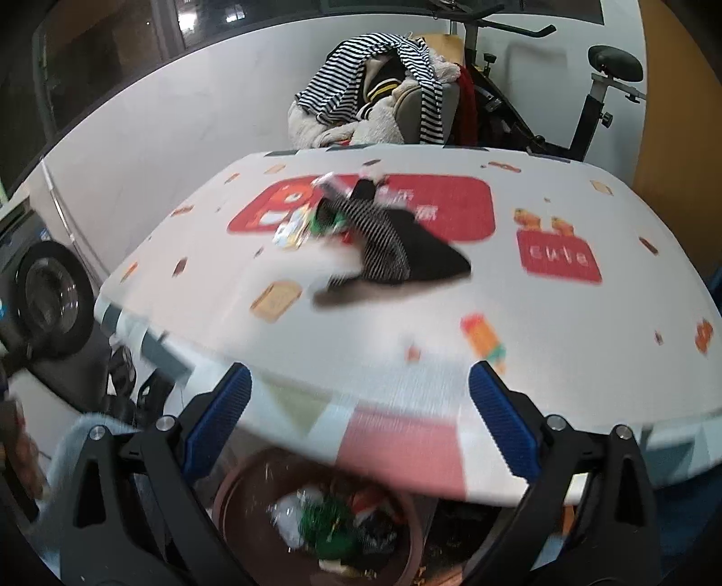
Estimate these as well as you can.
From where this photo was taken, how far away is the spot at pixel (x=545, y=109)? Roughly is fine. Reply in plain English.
It's about 83 centimeters away.

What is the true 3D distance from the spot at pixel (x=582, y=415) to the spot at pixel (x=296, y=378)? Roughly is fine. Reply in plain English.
Close to 21 centimeters.

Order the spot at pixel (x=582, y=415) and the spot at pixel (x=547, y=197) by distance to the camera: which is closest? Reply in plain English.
The spot at pixel (x=582, y=415) is in front.

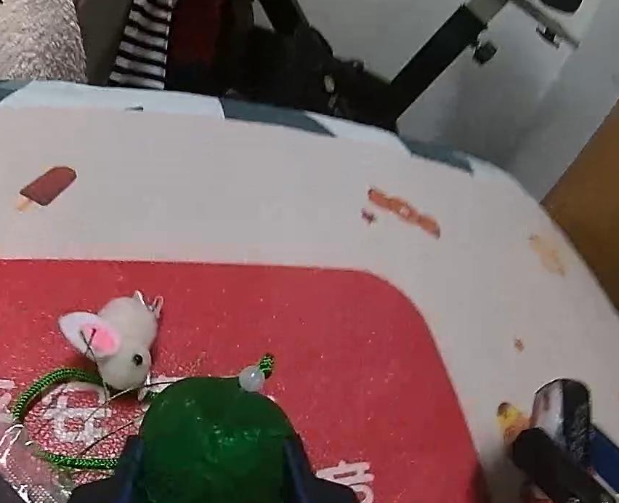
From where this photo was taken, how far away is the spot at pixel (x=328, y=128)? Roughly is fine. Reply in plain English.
It's about 38 centimeters away.

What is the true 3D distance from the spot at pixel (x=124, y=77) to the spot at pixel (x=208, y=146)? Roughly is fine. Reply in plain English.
Close to 27 centimeters.

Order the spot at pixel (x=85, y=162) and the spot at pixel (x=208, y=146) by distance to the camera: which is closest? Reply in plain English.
The spot at pixel (x=85, y=162) is in front.

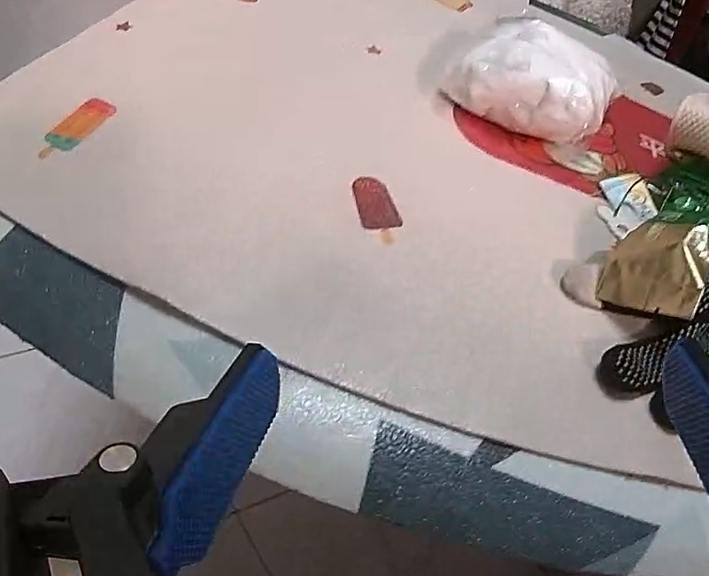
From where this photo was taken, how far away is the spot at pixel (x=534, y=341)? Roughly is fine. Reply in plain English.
It's about 23 centimeters away.

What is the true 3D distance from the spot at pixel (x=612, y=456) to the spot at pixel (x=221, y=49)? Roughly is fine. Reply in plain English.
Close to 31 centimeters.

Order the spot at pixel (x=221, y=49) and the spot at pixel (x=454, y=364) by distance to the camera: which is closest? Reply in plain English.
The spot at pixel (x=454, y=364) is in front.

